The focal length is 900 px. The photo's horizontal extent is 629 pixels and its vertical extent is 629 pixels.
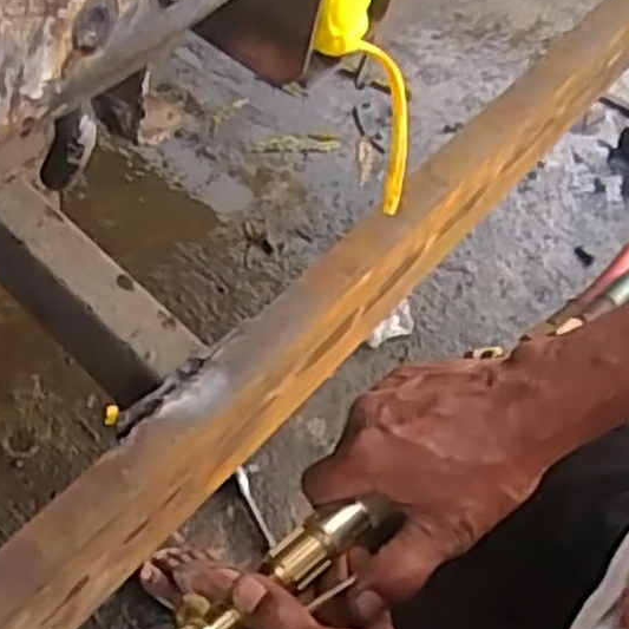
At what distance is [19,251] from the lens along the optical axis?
675mm

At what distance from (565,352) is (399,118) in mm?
152

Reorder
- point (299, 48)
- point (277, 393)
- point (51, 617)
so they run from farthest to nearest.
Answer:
point (277, 393) → point (51, 617) → point (299, 48)

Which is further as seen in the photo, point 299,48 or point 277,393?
point 277,393

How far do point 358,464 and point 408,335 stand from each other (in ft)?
3.71

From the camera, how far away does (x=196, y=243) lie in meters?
1.62

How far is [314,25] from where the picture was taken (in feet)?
1.43

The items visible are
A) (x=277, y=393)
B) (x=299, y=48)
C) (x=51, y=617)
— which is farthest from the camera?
(x=277, y=393)

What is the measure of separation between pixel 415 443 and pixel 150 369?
242mm

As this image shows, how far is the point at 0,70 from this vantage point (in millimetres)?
247

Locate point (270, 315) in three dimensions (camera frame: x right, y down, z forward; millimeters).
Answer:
(-35, 1, 683)

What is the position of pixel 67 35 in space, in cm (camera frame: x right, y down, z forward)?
(-7.4, -8.4, 26.3)

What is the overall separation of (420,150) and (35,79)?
169.1cm

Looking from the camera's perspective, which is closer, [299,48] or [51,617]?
[299,48]

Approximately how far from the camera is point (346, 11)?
442 millimetres

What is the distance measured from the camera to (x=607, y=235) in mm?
1805

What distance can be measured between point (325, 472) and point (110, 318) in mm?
241

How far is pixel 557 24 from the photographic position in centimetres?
219.2

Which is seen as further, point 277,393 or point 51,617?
point 277,393

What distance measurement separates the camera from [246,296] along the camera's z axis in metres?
1.57

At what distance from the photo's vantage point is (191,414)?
0.62m

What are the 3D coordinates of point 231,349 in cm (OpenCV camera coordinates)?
(-6.1, 2.5, 65.4)

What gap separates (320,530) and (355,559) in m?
0.02
